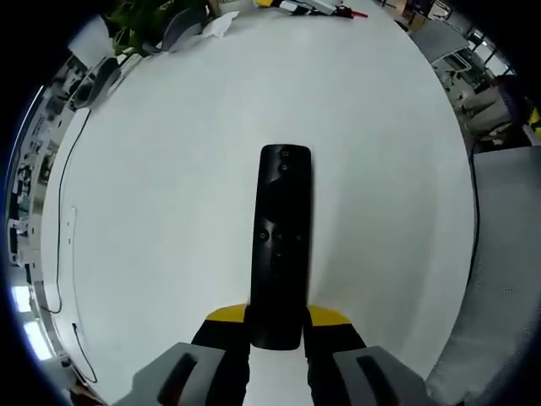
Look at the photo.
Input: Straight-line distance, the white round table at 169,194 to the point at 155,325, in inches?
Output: Roughly 5.3 inches.
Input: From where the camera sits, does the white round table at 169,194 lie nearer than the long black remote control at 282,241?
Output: No.
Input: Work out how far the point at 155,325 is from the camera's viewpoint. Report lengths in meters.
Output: Roughly 0.124 meters.
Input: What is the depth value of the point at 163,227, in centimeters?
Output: 13.5 centimeters or so.
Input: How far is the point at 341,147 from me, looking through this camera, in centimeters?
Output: The camera is 13.6 centimeters from the point at 341,147.
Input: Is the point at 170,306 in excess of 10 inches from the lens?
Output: No.
